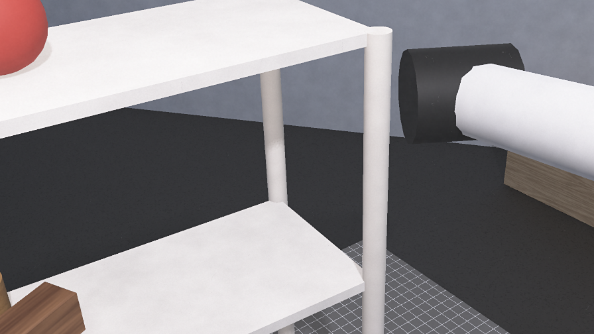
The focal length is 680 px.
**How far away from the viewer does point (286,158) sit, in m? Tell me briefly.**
Its depth is about 2.56 metres.

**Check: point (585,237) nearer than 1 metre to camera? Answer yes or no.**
No.

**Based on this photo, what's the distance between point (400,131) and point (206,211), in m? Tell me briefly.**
That's roughly 0.87 metres.

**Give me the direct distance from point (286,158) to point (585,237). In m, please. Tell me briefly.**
That's roughly 1.07 metres.

